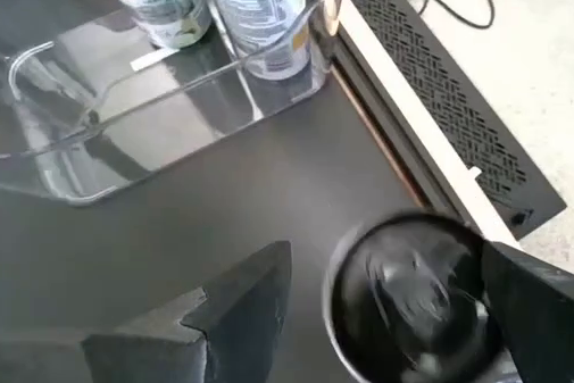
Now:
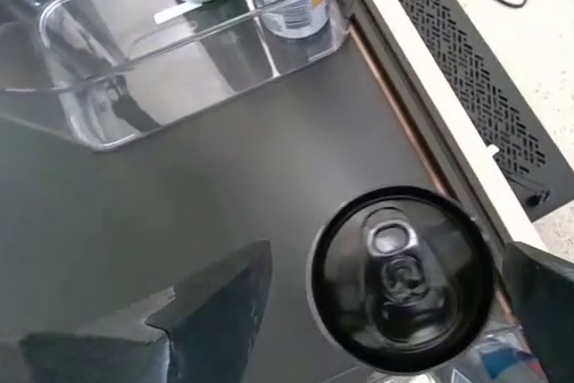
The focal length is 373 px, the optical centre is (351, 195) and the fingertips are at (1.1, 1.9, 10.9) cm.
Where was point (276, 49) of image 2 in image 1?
[258, 91]
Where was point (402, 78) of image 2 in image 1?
[384, 111]
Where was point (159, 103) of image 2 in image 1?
[146, 151]
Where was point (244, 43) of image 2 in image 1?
[226, 88]
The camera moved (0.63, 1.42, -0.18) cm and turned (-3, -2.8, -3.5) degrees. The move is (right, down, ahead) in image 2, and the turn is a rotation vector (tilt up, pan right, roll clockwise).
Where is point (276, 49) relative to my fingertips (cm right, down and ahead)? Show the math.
In image 1: (258, 91)
Lens distortion: small
Corrected for the turn = (258, 91) rotated by (3, 2.8, 3.5) degrees = (283, 66)
Shift in y = 66 − 49 = 17 px
Pixels from centre = 66 − 195 = -129 px
Depth = (focal length × move down − pixels from centre × move ahead) ÷ shift = (373 × 1.42 − (-129) × (-0.18)) ÷ 17 = (529.66 − 23.22) ÷ 17 = 506.44 ÷ 17 = 29.8 cm
Right of the camera = (x − centre x) × depth ÷ focal length = (276 − 351) × 29.8 ÷ 373 = -6.0 cm
Down from the camera = (y − centre y) × depth ÷ focal length = (49 − 195) × 29.8 ÷ 373 = -11.7 cm
From the fingertips = (right, down, depth) − fingertips = (-6.0, -11.7, 29.8) − (1.1, 1.9, 10.9) = (-7.1, -13.6, 18.9) cm
Between the fingers? no
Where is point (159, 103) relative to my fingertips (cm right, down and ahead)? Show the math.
In image 1: (146, 151)
Lens distortion: small
Corrected for the turn = (146, 151) rotated by (3, 2.8, 3.5) degrees = (171, 121)
Shift in y = 121 − 103 = 18 px
Pixels from centre = 121 − 195 = -74 px
Depth = (focal length × move down − pixels from centre × move ahead) ÷ shift = (373 × 1.42 − (-74) × (-0.18)) ÷ 18 = (529.66 − 13.32) ÷ 18 = 516.34 ÷ 18 = 28.7 cm
Right of the camera ≈ -15.0 cm
Down from the camera ≈ -7.1 cm
From the fingertips = (right, down, depth) − fingertips = (-15.0, -7.1, 28.7) − (1.1, 1.9, 10.9) = (-16.1, -9.0, 17.8) cm
Between the fingers? no
